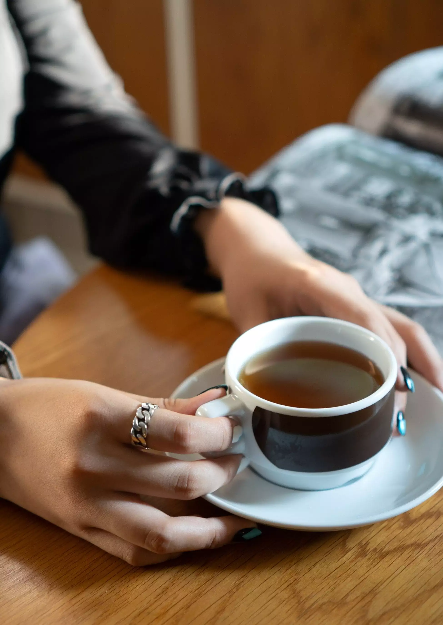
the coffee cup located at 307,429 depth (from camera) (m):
0.450
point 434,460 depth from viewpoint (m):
0.487
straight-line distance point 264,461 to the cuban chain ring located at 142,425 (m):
0.067
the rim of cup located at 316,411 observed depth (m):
0.446
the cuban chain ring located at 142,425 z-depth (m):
0.452
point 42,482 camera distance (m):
0.467
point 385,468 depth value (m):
0.490
